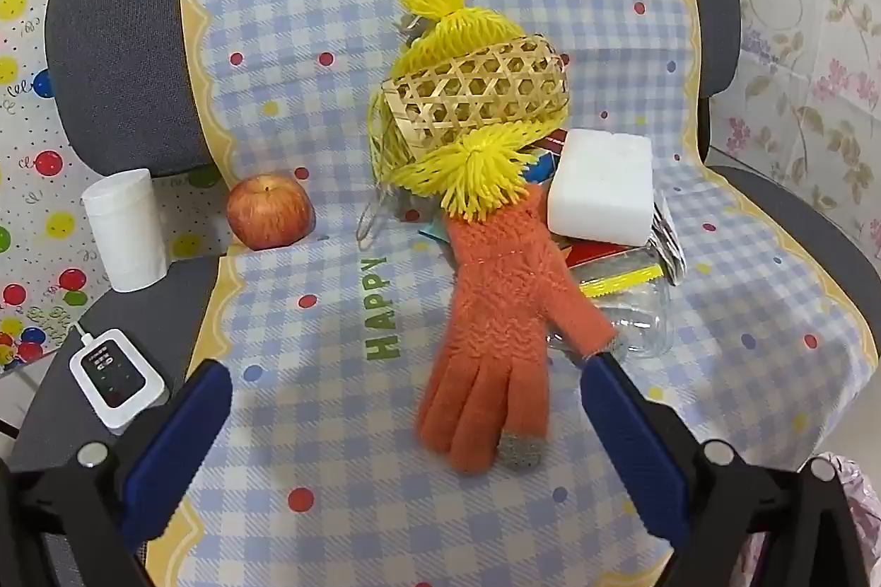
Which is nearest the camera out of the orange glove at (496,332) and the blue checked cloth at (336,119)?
the orange glove
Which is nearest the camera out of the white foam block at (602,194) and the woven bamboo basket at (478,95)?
the white foam block
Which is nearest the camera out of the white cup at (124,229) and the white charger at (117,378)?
the white charger
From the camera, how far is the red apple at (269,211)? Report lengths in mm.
~385 mm
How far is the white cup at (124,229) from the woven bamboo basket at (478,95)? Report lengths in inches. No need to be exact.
~13 in
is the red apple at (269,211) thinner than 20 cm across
yes
